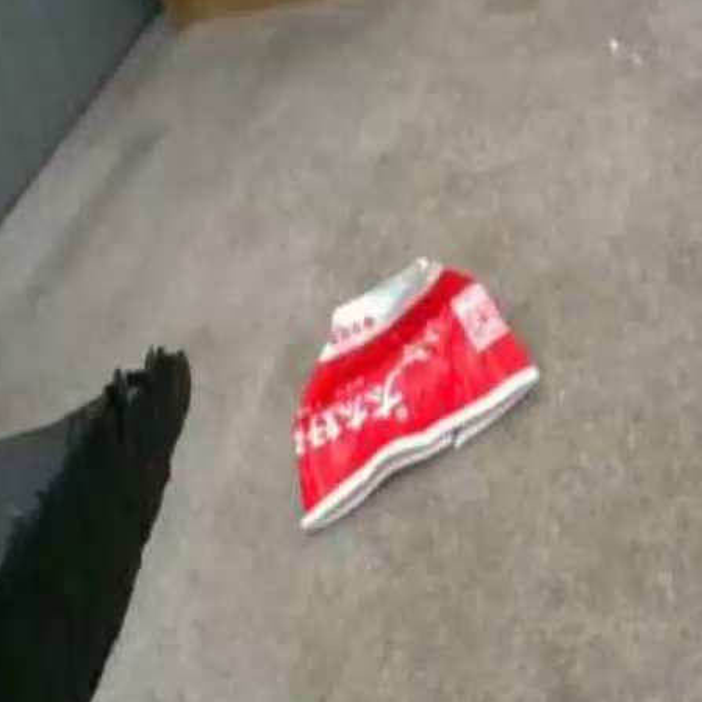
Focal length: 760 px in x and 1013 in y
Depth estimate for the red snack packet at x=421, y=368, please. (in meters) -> 0.513
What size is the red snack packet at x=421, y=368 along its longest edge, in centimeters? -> 15.2
